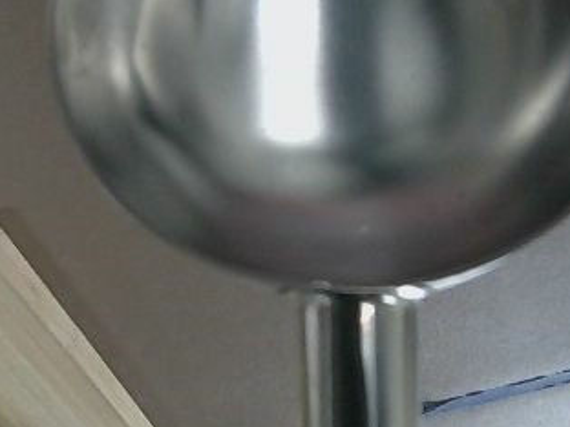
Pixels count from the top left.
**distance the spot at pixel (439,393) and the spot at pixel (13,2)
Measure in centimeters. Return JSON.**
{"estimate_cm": 28.7}

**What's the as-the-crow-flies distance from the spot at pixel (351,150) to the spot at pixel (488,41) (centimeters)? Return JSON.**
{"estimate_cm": 2.3}

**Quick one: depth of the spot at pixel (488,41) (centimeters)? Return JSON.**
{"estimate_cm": 10.7}

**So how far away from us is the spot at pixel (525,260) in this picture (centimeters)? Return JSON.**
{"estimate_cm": 38.6}

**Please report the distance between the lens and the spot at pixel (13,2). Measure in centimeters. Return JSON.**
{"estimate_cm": 28.0}

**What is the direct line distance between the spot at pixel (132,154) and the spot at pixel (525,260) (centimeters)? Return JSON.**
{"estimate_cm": 30.2}

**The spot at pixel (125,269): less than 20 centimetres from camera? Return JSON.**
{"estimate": false}

